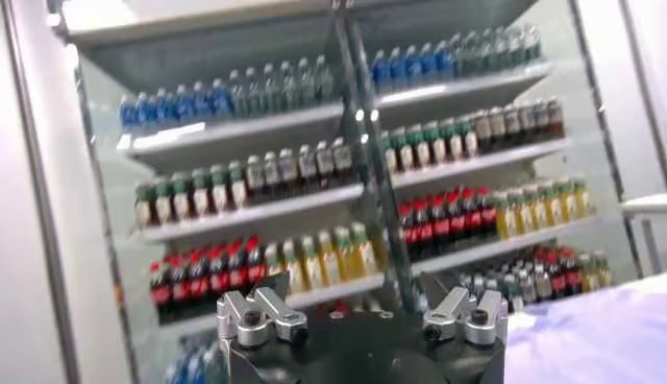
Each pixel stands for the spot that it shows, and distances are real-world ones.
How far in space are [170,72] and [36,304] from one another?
919 millimetres

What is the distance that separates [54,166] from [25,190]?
0.386 ft

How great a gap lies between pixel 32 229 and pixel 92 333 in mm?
423

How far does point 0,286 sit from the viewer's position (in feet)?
3.729

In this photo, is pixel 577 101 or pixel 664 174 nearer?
pixel 664 174

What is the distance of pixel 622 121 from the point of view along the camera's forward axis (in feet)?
4.479

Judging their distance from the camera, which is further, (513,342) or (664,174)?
(664,174)

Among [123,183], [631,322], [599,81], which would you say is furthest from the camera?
[599,81]

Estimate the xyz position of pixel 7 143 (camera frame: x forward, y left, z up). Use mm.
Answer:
(1171, 1118, 185)

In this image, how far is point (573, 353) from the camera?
373 mm

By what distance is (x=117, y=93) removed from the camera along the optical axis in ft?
3.974

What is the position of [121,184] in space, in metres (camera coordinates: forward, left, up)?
(1.135, 0.706, 0.044)

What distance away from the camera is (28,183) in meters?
1.190

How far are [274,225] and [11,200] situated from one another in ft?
2.952

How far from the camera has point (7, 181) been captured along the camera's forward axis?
1162 mm

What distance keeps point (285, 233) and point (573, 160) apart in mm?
1249

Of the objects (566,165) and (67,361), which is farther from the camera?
(566,165)

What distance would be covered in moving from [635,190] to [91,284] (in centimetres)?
212.5

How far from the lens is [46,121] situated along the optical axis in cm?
123.9

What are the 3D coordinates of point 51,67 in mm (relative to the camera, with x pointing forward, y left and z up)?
(1269, 1051, 484)

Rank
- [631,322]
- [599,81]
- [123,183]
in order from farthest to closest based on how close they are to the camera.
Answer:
[599,81], [123,183], [631,322]

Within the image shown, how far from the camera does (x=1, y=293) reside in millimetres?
1137

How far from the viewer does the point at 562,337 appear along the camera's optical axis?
15.83 inches
